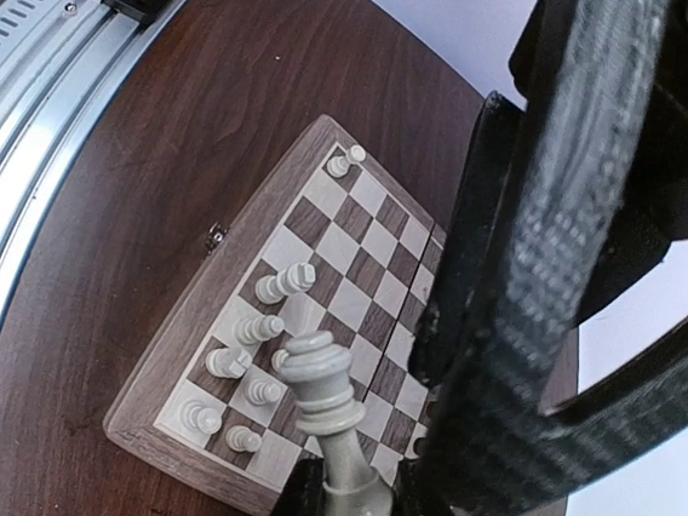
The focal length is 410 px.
In terms of depth, which comes first from the camera: the spot at (184, 497) or the spot at (129, 53)?
spot at (184, 497)
How far does the spot at (361, 317) sit from the board at (166, 439) (cm)?
16
How much depth separates the spot at (172, 334) from the spot at (231, 41) (cm)?
10
Depth to the board at (166, 439), please. Answer in cm.
20
farther from camera: the spot at (361, 317) than the spot at (332, 476)?
Yep
